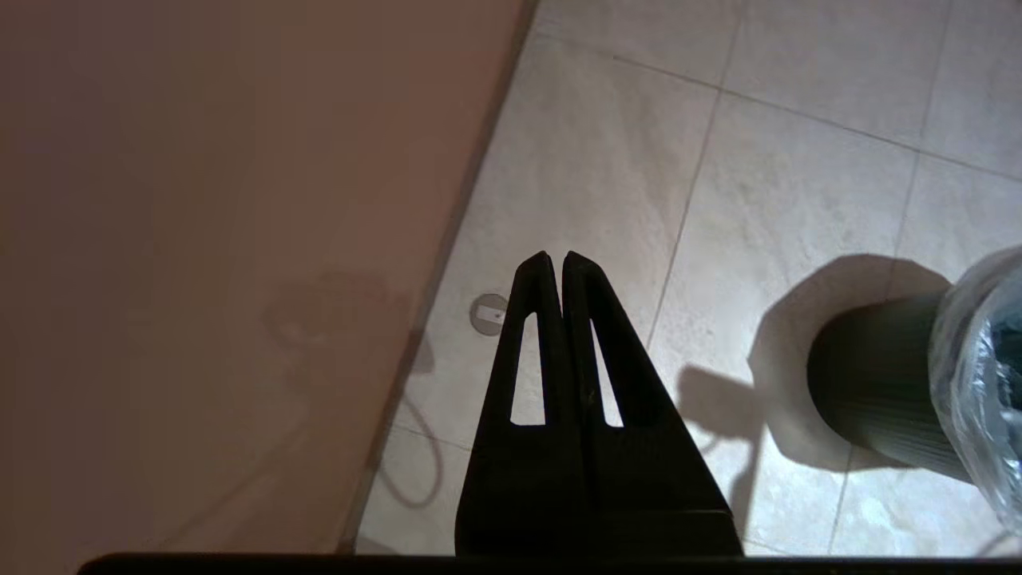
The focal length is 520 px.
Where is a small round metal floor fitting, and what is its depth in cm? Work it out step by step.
Pixel: (488, 312)
Opposite edges: (482, 334), (491, 293)
Span in pixels = √((491 - 482)² + (334 - 293)²) = 42 px
Real span ≈ 5.8 cm
Distance from the camera = focal length · real span / span in pixels = 520 · 5.8 / 42 = 71.8 cm
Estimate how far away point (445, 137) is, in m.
0.571
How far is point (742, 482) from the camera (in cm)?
69.2
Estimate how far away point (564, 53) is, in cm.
78.7
